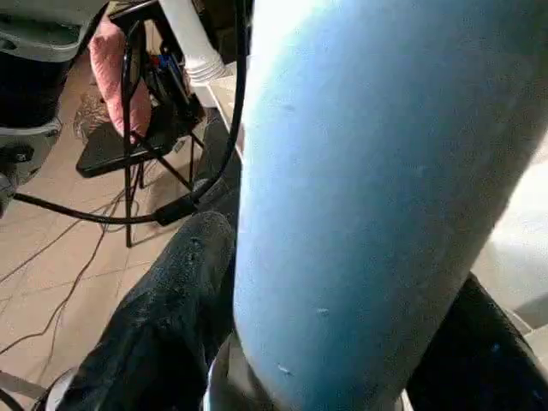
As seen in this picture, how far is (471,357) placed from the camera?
2.45 inches

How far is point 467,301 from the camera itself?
6.8cm

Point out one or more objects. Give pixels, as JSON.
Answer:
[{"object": "tiled floor", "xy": [51, 258]}, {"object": "black folding chair", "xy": [104, 154]}]

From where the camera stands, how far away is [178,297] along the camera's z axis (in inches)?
2.64

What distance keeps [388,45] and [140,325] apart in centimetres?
5.8

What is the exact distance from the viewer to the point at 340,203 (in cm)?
4.8

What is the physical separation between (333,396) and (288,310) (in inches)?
0.84

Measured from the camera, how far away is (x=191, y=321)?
0.066 m

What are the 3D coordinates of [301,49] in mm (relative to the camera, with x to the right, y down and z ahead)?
(4, -20, 42)

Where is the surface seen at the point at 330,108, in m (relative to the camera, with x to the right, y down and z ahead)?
(0.007, -0.013, 0.043)

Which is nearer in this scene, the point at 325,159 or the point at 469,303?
the point at 325,159

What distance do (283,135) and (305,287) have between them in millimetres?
24

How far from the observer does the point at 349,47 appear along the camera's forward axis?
0.130 ft

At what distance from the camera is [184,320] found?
65 mm

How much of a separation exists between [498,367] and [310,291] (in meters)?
0.037

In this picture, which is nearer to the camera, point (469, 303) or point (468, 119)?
point (468, 119)

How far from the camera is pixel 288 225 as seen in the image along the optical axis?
52 millimetres
